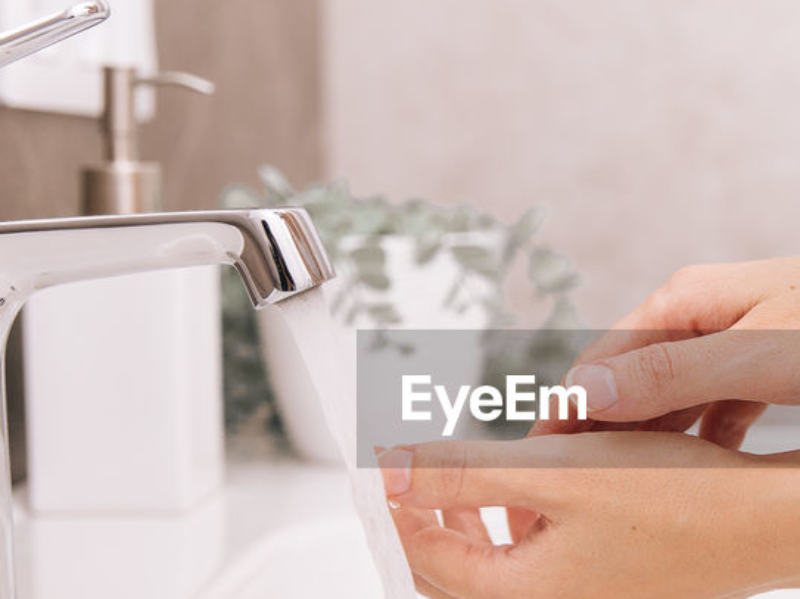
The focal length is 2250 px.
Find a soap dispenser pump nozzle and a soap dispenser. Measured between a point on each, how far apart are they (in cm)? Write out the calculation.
Soap dispenser pump nozzle: at (125, 147), depth ≈ 83.4 cm
Soap dispenser: at (125, 353), depth ≈ 80.0 cm
Difference in the image plane ≈ 7.7 cm
Depth difference = 83.4 − 80.0 = 3.4 cm
Straight-line distance = √(difference in the image plane² + depth difference²) = √(7.7² + 3.4²) = 8.4 cm
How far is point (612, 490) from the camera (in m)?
0.621
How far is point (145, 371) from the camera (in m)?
0.802
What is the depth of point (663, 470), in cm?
62.9
